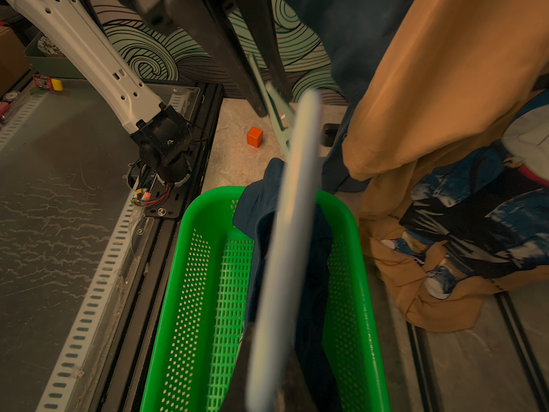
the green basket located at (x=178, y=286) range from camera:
30.0 cm
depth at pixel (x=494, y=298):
41.7 cm
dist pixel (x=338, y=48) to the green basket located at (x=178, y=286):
33.0 cm
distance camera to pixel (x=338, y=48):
25.7 cm
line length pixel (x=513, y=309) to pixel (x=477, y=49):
45.1 cm
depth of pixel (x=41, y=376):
32.1 cm
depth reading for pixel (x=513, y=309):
40.3 cm
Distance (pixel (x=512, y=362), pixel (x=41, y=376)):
70.5 cm
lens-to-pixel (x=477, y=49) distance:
14.2 cm
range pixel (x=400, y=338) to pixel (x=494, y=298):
18.8 cm
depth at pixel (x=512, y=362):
37.4 cm
